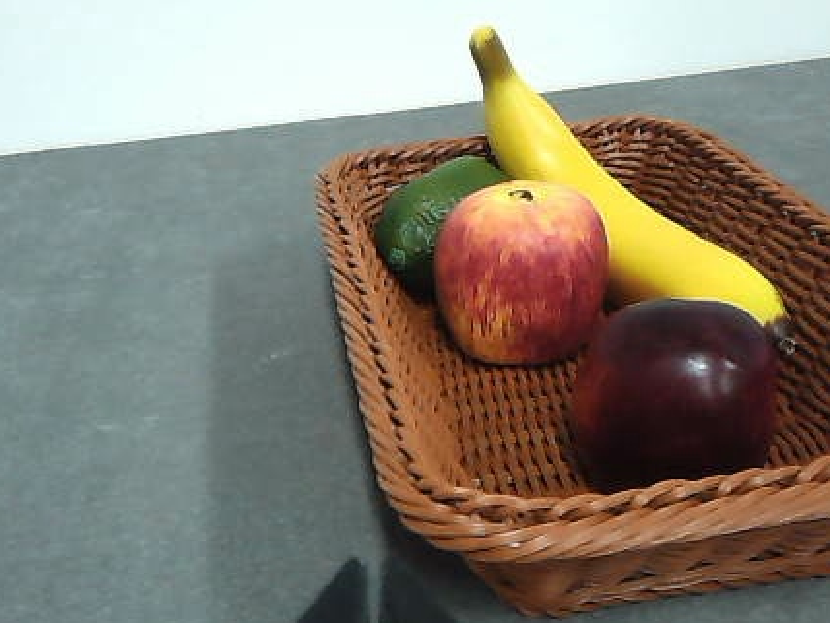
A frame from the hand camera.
The z-distance from the camera to the apple at pixel column 522, row 243 is 326 mm.
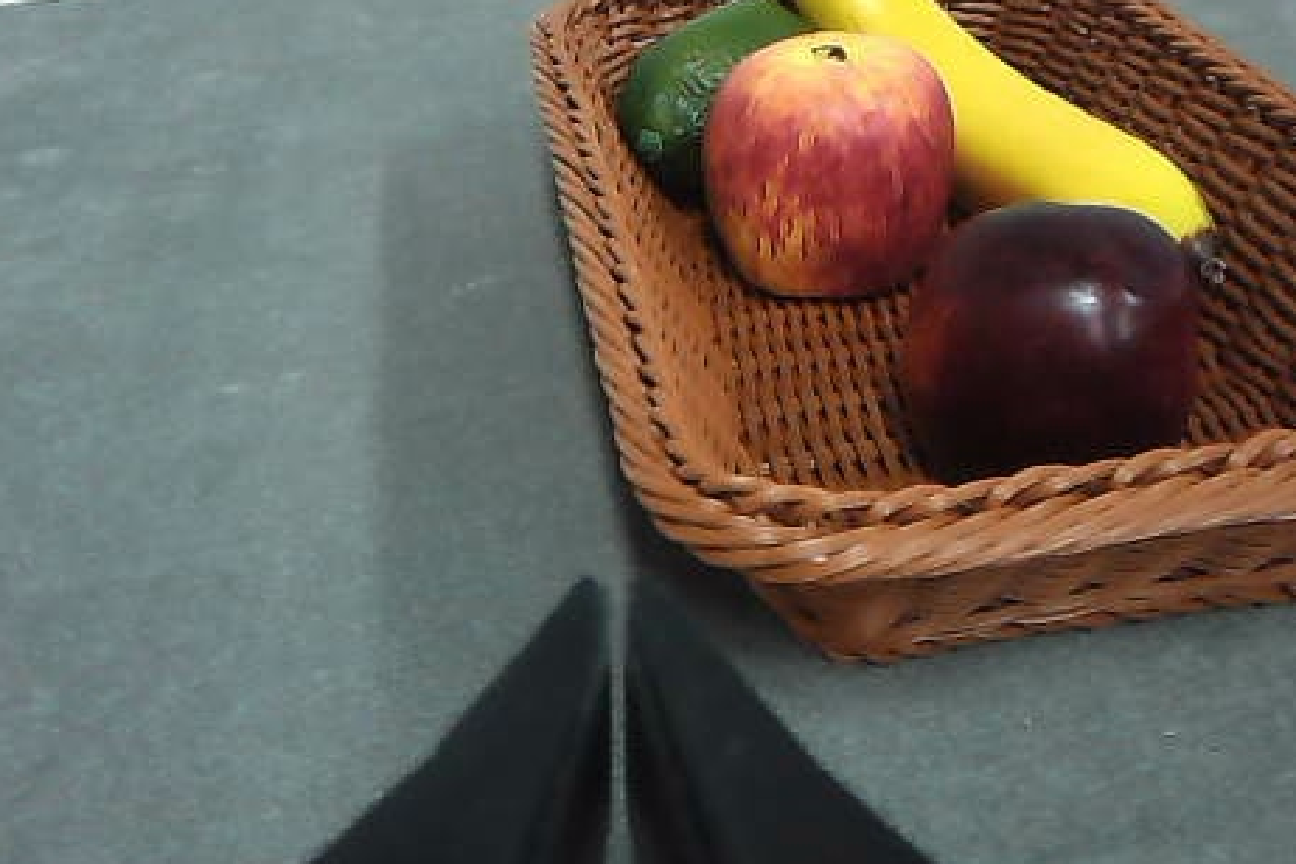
The z-distance from the camera to the dark maroon plum at pixel column 1050, row 346 is 261 mm.
